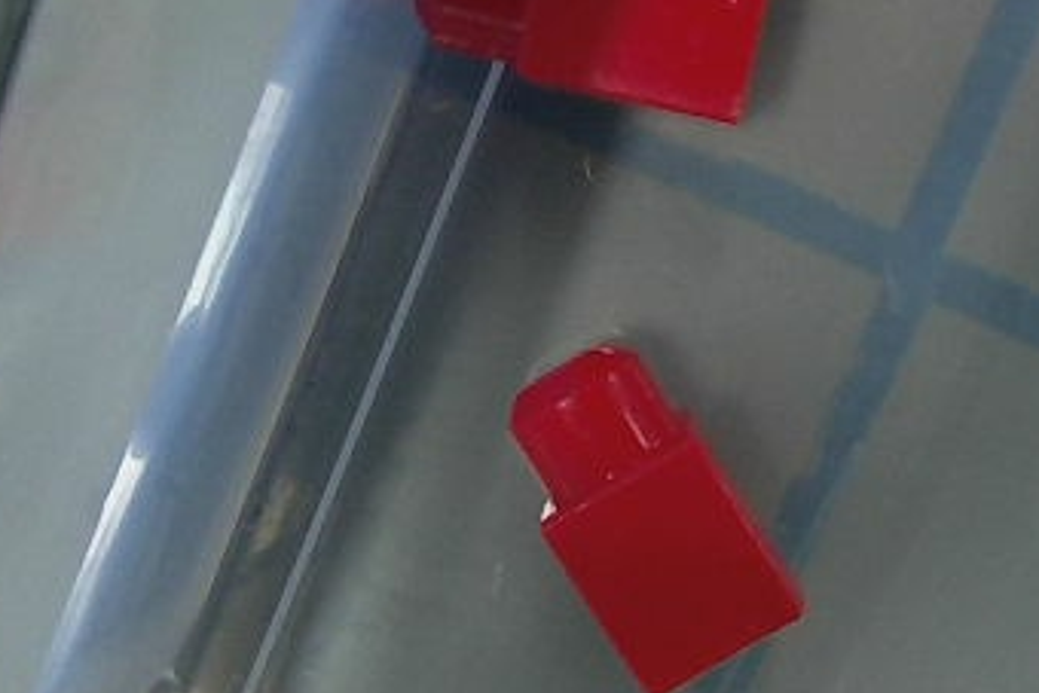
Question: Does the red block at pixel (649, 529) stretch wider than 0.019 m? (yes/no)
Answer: yes

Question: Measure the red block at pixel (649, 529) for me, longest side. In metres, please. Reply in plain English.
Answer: In the real world, the longest dimension of the red block at pixel (649, 529) is about 0.057 m.

